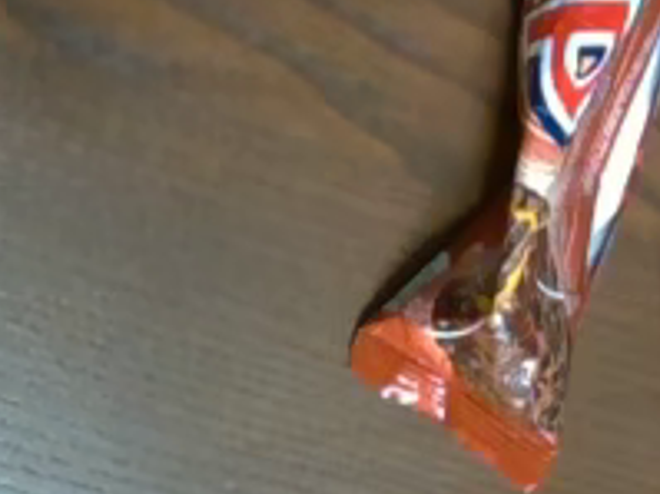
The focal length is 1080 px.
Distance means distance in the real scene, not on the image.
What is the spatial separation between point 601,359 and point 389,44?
0.098 meters

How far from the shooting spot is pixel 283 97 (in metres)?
0.244

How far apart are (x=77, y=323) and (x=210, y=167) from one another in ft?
0.153

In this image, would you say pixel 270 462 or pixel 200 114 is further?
pixel 270 462

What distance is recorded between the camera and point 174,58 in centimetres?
23.6

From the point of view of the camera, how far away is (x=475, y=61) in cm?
25.5

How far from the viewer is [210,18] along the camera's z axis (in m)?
0.236

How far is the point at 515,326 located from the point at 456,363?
18 millimetres

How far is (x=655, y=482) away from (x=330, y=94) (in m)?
0.136

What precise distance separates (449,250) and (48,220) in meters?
0.093

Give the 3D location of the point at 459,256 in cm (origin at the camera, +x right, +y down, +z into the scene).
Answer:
(2.9, 0.2, 25.0)

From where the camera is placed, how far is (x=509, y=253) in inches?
9.02

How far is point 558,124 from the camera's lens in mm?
225

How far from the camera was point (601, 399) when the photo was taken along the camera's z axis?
0.924 feet

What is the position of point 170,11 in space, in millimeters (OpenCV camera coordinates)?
(-35, -51, 234)

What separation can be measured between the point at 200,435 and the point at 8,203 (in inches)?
2.80

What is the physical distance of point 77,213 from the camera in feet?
0.777

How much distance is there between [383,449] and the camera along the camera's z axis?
268mm

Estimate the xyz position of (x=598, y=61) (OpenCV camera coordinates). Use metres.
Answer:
(0.054, -0.038, 0.226)
